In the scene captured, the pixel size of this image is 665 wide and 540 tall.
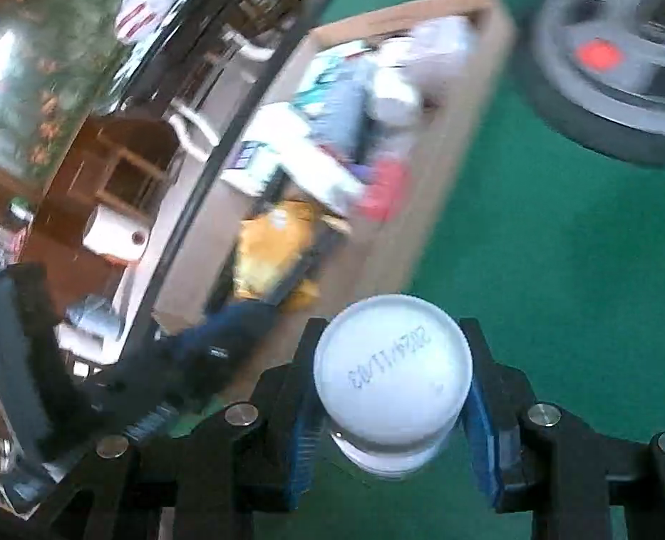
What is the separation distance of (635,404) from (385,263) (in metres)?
0.136

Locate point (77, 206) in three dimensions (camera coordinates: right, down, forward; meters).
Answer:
(-1.586, -0.344, 2.365)

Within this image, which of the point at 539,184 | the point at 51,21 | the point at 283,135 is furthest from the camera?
the point at 51,21

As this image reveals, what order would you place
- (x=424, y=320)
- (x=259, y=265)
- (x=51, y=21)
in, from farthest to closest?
1. (x=51, y=21)
2. (x=259, y=265)
3. (x=424, y=320)

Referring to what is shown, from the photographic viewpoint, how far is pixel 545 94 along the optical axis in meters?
0.218

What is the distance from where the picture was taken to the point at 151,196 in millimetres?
2592

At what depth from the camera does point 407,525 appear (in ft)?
0.601

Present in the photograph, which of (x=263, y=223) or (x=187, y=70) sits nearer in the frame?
(x=263, y=223)

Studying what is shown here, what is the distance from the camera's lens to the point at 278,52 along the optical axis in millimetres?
492

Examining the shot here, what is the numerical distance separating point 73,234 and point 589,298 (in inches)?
110.58

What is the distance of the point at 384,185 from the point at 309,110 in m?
0.120

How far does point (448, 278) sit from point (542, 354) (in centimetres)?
6.5

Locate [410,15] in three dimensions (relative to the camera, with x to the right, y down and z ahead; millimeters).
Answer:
(56, -195, 293)

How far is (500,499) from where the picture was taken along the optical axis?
63mm

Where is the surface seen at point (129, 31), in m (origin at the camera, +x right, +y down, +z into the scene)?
(-0.928, -0.997, 1.571)

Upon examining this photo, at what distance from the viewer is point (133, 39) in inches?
62.82

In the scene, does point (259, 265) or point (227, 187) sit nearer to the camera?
point (259, 265)

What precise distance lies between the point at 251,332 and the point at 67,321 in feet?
8.607

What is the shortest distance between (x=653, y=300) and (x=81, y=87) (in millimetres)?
3044

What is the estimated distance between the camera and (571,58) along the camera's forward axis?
21.2 cm

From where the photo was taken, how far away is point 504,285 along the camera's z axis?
198 millimetres

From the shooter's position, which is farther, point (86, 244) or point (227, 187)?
point (86, 244)

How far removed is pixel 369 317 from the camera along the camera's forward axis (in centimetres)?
9.8
